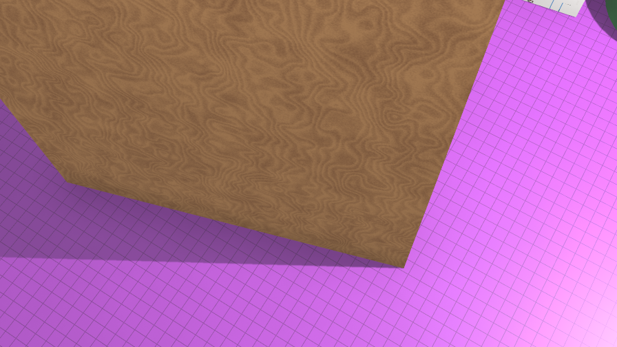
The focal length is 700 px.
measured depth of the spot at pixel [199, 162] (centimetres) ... 47.1
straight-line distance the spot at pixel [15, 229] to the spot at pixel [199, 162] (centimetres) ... 19.9
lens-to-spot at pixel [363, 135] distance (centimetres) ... 37.5
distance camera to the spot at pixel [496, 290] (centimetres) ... 54.4
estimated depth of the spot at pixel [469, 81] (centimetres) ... 30.5
